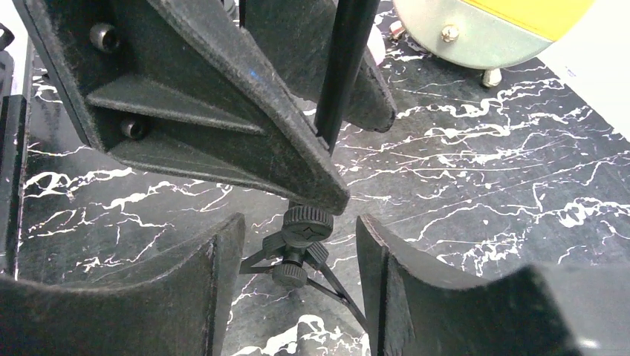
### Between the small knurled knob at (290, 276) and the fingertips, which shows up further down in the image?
In the image, the small knurled knob at (290, 276) appears further down.

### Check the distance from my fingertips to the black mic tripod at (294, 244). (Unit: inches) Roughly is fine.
About 2 inches straight-line.

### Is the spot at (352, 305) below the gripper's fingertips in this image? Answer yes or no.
Yes.

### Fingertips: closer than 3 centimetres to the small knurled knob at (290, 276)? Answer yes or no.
No

